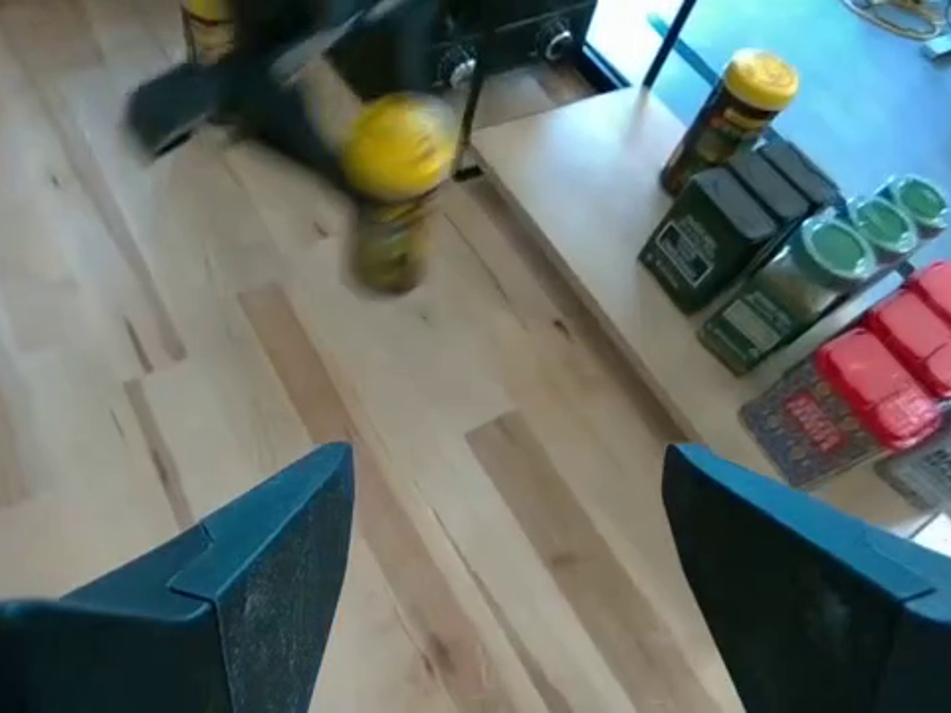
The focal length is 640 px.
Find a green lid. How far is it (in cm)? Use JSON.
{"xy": [882, 224], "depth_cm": 36.2}
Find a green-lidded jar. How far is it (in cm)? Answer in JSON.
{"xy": [821, 266], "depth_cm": 34.3}
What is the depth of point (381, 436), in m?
0.407
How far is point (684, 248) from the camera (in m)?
0.419
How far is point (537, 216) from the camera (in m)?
0.468
